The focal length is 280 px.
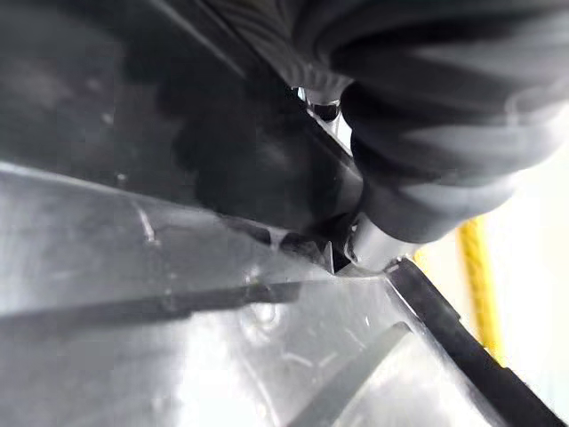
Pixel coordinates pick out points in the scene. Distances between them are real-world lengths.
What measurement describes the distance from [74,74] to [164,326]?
88 millimetres

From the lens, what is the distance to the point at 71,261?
0.079 metres

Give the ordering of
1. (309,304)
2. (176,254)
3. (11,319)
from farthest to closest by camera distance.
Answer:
(309,304), (176,254), (11,319)

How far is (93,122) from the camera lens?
0.277ft

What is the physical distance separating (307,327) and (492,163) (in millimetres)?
95

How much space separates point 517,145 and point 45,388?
0.416ft

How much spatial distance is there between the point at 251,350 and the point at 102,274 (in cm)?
5.6

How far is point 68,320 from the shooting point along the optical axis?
0.073m

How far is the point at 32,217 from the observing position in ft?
0.249

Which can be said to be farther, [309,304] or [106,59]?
[309,304]

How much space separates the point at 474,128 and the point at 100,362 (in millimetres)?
113

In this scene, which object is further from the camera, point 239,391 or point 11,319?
point 239,391

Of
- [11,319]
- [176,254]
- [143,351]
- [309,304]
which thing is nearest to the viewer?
[11,319]

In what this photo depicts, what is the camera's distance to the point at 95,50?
0.291ft

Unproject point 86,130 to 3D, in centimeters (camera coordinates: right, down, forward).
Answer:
(-6.2, -3.0, 8.4)

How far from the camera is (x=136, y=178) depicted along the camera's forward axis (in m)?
0.100

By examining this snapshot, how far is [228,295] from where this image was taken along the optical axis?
11.4 cm

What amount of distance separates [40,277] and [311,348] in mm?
98

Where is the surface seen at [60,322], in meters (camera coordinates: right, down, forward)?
(-0.059, 0.024, 0.071)

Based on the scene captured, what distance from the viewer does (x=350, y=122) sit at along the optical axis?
0.082 meters

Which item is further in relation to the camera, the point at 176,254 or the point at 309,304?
the point at 309,304

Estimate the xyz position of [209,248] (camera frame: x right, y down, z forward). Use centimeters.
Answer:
(-3.5, 0.8, 11.8)

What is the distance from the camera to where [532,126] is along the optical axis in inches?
2.43
